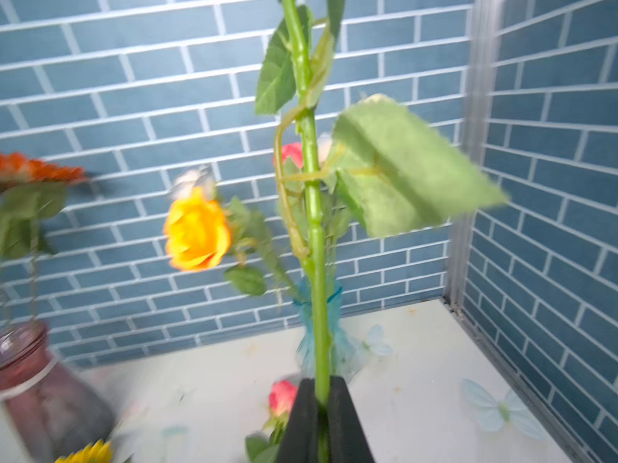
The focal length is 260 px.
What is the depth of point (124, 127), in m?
0.448
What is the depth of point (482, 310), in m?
0.593
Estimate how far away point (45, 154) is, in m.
0.448
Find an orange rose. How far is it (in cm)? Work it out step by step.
Location: (197, 232)
Edges: (185, 198), (205, 269)
Size in the image = √((205 − 185)² + (269 − 198)²) = 74 px
Physical size ≈ 6.9 cm
Depth = focal length × physical size / size in the image = 260 × 6.9 / 74 = 24.2 cm
